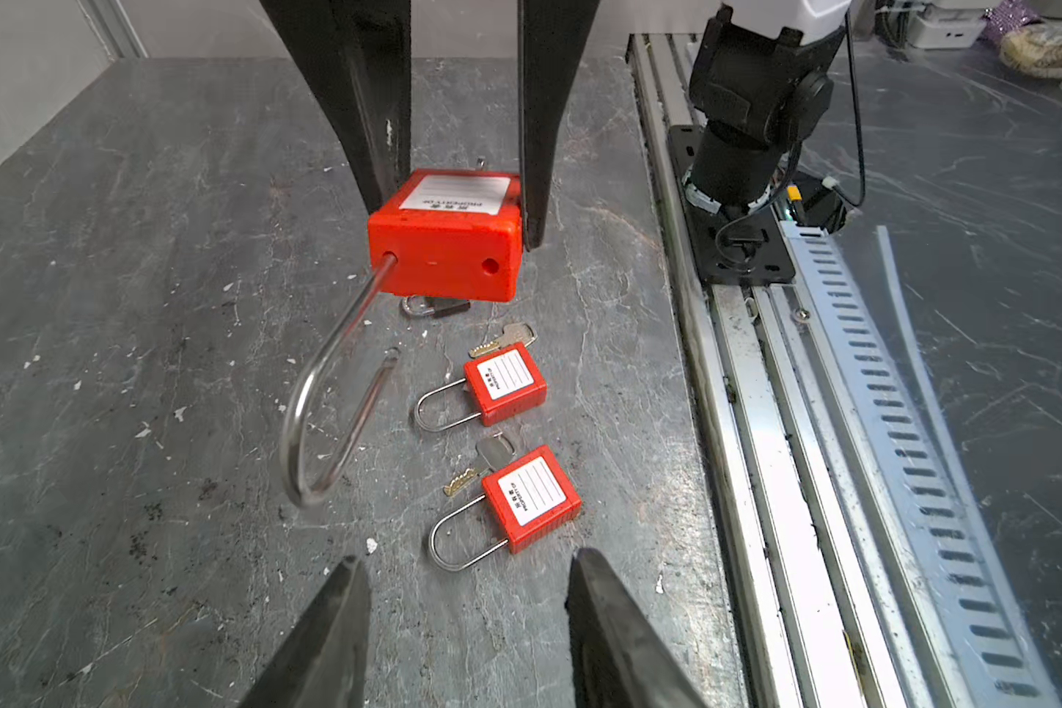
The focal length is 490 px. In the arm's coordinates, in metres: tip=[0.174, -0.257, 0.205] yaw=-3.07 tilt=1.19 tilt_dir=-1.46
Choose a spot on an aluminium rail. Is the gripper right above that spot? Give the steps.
Aluminium rail: at (756, 425)
Going straight down, the gripper lands at: (505, 703)
Error right in the image ≈ 0.170 m
Error up in the image ≈ 0.132 m
Image right, in the arm's axes = (cos(yaw), sin(yaw)) = (cos(-3.07), sin(-3.07)) = (-0.997, -0.072)
Image up, in the arm's axes = (-sin(yaw), cos(yaw)) = (0.072, -0.997)
Move = error right × image right + error up × image up = 0.170 × (-0.997, -0.072) + 0.132 × (0.072, -0.997) = (-0.160, -0.144) m
Goal = tip + move = (0.174, -0.257) + (-0.160, -0.144) = (0.014, -0.401) m
Distance to move = √((-0.160)² + (-0.144)²) = 0.215 m
Lined up (within 0.02 m)? 0.215 ≥ 0.02, so no
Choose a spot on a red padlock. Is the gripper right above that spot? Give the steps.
Red padlock: at (443, 249)
Going straight down, the gripper lands at: (505, 703)
Error right in the image ≈ -0.003 m
Error up in the image ≈ 0.069 m
Image right, in the arm's axes = (cos(yaw), sin(yaw)) = (cos(-3.07), sin(-3.07)) = (-0.997, -0.072)
Image up, in the arm's axes = (-sin(yaw), cos(yaw)) = (0.072, -0.997)
Move = error right × image right + error up × image up = -0.003 × (-0.997, -0.072) + 0.069 × (0.072, -0.997) = (0.008, -0.069) m
Goal = tip + move = (0.174, -0.257) + (0.008, -0.069) = (0.182, -0.326) m
Distance to move = √(0.008² + (-0.069)²) = 0.069 m
Lined up (within 0.02 m)? 0.069 ≥ 0.02, so no
